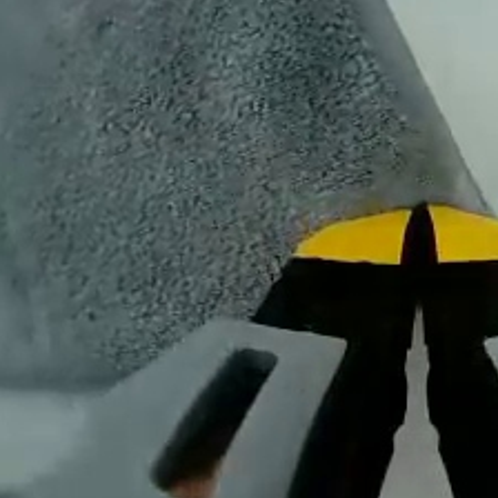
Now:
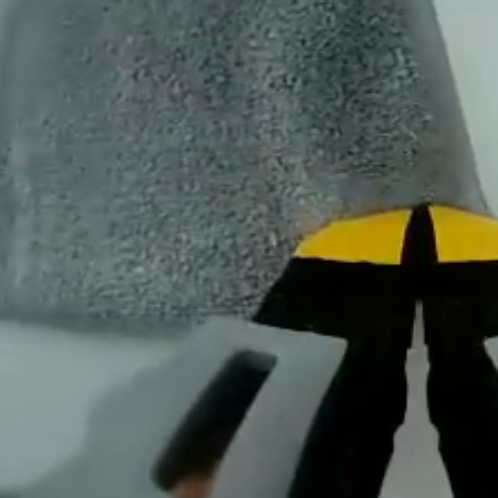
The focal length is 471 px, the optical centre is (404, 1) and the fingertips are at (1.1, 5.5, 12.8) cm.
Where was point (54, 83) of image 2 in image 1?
[30, 150]
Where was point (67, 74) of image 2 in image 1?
[40, 139]
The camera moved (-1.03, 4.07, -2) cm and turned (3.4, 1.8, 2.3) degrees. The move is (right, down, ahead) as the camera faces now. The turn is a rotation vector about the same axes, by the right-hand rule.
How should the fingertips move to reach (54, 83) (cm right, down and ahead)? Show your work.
Same point in image 1: (30, 150)
Lens distortion: too large to triangulate
Depth by eye: about 13.8 cm
Right of the camera: about -13.1 cm
Down from the camera: about 3.1 cm
Offset = (right, down, depth) - fingertips = (-13.1, 3.1, 13.8) - (1.1, 5.5, 12.8) = (-14.2, -2.4, 1.0) cm
Is that point where the fingertips would close? no
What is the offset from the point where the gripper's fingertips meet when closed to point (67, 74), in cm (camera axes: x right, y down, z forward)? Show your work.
Same point in image 1: (40, 139)
Lens distortion: too large to triangulate
Depth by eye: about 14.0 cm
Right of the camera: about -12.5 cm
Down from the camera: about 2.7 cm
Offset = (right, down, depth) - fingertips = (-12.5, 2.7, 14.0) - (1.1, 5.5, 12.8) = (-13.6, -2.8, 1.2) cm
Is that point where the fingertips would close? no
